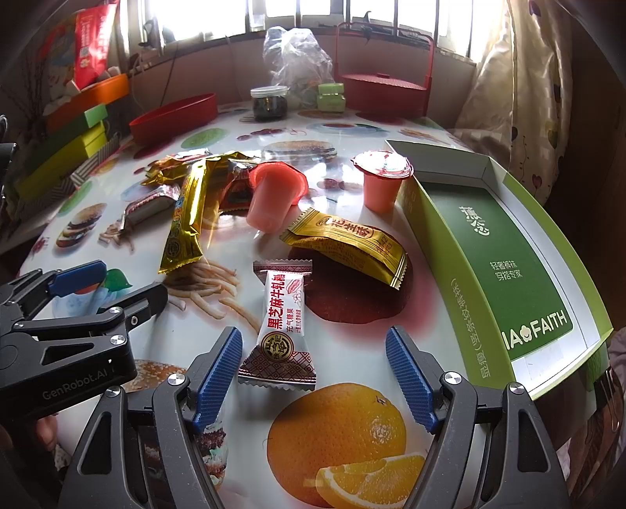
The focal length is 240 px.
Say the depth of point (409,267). 15.3 cm
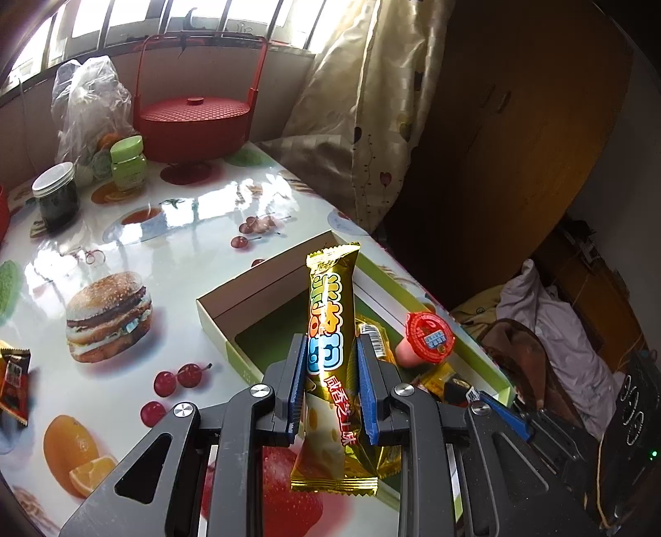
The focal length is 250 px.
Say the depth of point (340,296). 12.5 cm
